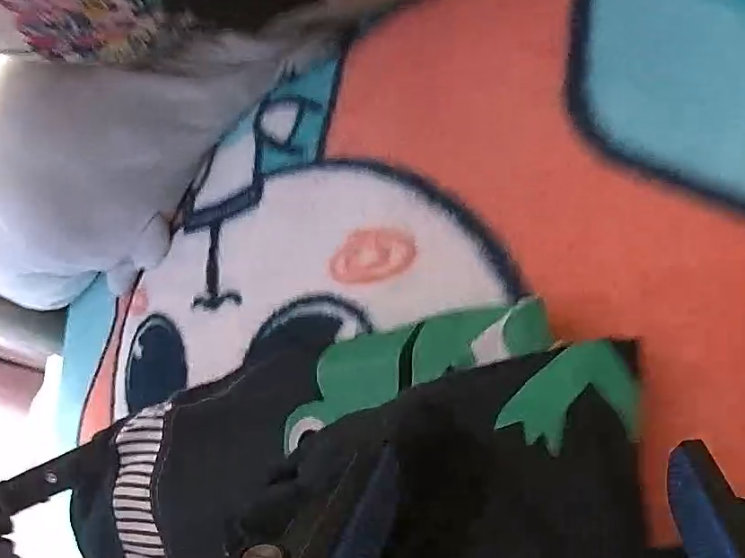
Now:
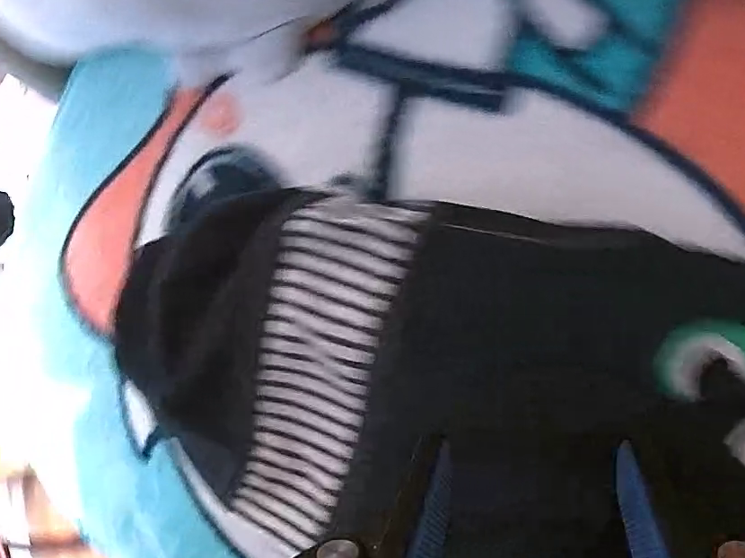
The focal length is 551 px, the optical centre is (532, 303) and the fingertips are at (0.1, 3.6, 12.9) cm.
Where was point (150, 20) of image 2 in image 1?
[69, 249]
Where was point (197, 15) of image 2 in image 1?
[93, 234]
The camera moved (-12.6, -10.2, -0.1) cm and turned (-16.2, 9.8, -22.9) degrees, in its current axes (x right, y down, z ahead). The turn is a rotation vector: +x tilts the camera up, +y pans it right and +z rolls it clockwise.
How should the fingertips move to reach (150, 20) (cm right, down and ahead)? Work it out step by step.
Match in image 1: (69, 249)
Lens distortion: too large to triangulate
Estimated depth ≈ 19.0 cm
Right of the camera ≈ -18.3 cm
Down from the camera ≈ -13.6 cm
From the fingertips = (right, down, depth) − fingertips = (-18.3, -13.6, 19.0) − (0.1, 3.6, 12.9) = (-18.4, -17.2, 6.1) cm
If I closed now, would that point be between the fingertips? no
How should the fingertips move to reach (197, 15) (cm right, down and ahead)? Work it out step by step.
Match in image 1: (93, 234)
Lens distortion: too large to triangulate
Estimated depth ≈ 19.6 cm
Right of the camera ≈ -15.7 cm
Down from the camera ≈ -13.5 cm
From the fingertips = (right, down, depth) − fingertips = (-15.7, -13.5, 19.6) − (0.1, 3.6, 12.9) = (-15.8, -17.1, 6.7) cm
If I closed now, would that point be between the fingertips? no
